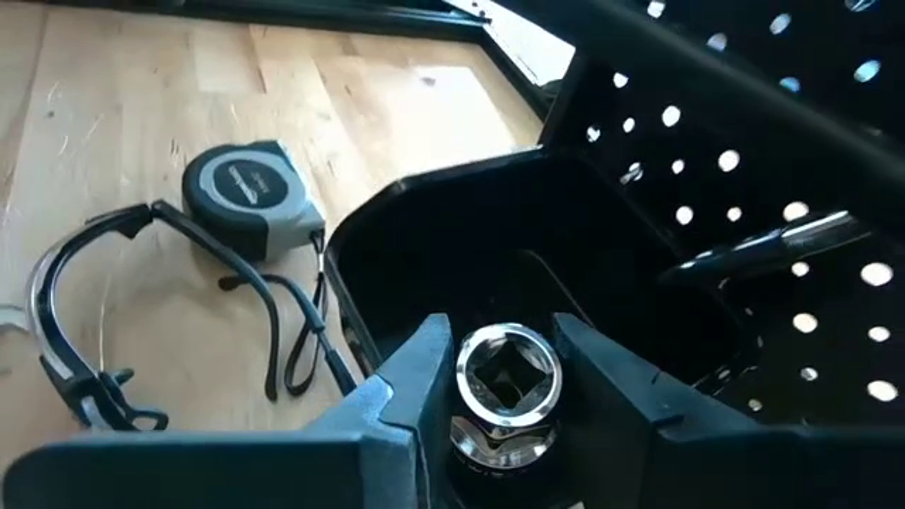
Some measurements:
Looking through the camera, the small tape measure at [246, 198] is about 8.5 inches away.
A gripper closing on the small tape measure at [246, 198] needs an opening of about 2.1 inches.
